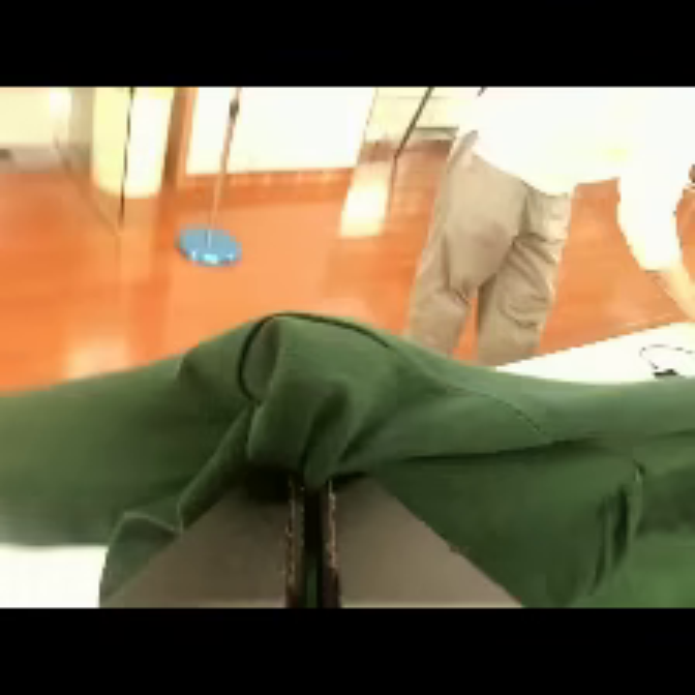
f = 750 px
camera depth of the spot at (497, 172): 150.3 cm
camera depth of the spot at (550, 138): 142.8 cm
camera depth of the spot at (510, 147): 146.3 cm
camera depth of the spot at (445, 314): 174.7 cm
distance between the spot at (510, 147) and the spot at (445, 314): 43.0 cm
